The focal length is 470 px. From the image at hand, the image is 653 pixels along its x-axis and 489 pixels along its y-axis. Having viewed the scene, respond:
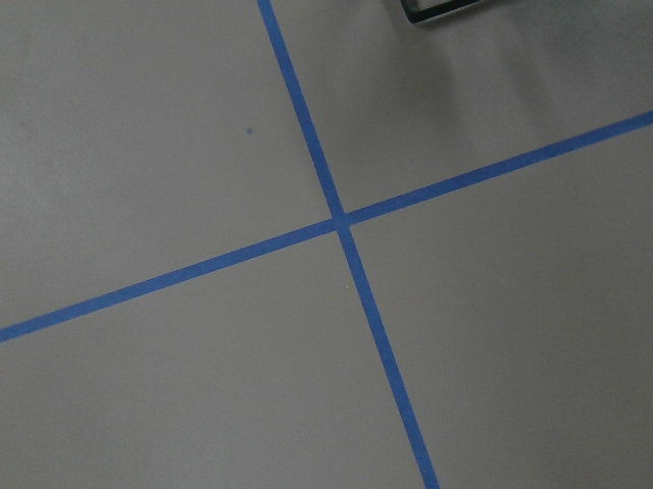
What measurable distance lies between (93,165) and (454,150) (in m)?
0.284

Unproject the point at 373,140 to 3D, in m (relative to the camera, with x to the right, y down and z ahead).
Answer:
(0.037, -0.083, 0.367)

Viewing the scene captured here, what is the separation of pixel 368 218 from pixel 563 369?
0.183 m

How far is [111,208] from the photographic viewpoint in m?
0.374

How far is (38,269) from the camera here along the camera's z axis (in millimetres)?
374

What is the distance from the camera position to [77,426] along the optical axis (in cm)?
36.7

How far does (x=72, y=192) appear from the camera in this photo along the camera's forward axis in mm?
376

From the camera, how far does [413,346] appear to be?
358 millimetres

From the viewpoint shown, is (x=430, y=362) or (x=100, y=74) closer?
(x=430, y=362)

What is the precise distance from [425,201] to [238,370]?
194mm

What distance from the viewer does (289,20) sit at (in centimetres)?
37.5

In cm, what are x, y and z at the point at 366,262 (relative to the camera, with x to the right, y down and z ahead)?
(3.1, 1.2, 36.2)

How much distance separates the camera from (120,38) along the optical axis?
38.1 cm

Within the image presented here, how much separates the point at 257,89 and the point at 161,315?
19.3cm

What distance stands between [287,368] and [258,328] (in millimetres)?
37

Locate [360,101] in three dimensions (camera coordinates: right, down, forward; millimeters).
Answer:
(27, -113, 369)

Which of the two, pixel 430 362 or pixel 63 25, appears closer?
pixel 430 362

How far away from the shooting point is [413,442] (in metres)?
0.354

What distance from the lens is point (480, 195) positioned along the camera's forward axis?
361 mm

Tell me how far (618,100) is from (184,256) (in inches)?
13.96
